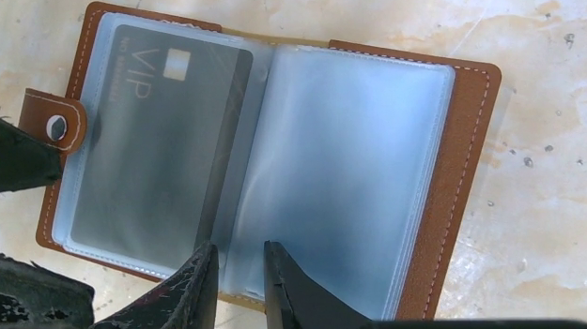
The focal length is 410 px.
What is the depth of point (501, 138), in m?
0.139
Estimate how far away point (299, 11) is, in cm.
15.6
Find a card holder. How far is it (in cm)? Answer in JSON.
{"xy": [380, 261], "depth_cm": 14.2}
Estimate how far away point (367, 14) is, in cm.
15.0
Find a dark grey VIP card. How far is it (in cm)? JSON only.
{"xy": [177, 77], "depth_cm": 15.2}
